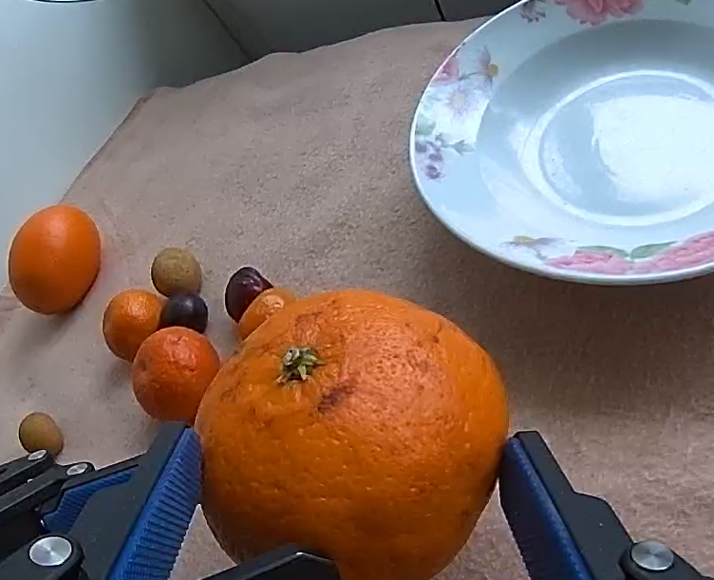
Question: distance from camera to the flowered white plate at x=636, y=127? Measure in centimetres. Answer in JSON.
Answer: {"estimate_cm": 21.4}

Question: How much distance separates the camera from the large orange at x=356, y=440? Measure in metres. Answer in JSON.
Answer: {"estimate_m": 0.103}

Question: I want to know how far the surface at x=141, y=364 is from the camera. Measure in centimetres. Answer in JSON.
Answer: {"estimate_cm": 23.7}

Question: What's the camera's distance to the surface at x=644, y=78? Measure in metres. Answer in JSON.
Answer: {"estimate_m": 0.224}

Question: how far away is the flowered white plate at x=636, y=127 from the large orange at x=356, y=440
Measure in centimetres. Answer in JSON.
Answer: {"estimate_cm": 18.5}

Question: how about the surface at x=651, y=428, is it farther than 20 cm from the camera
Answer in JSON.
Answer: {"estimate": false}

